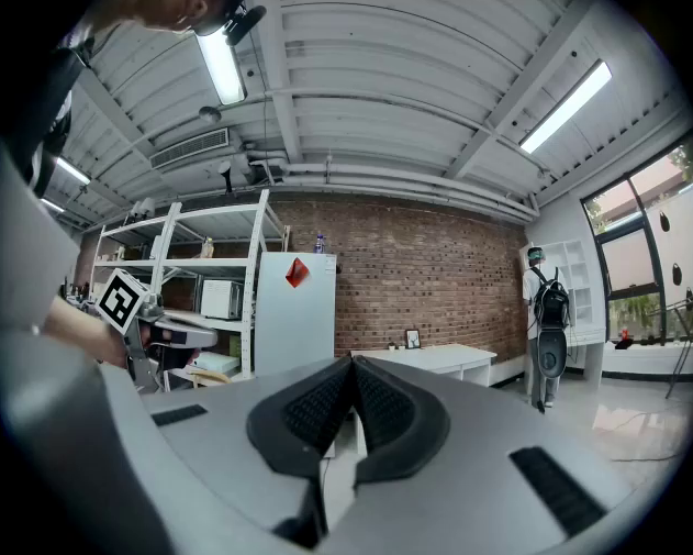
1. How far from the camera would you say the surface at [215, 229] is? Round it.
1.4 metres from the camera.
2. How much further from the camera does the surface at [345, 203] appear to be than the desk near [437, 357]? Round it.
By about 0.7 metres.
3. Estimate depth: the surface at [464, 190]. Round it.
It's 1.7 metres away.
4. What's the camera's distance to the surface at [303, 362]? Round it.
The depth is 1.0 metres.
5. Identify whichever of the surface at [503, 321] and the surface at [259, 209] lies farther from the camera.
The surface at [503, 321] is the more distant one.
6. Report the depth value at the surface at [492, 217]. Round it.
Roughly 2.0 metres.
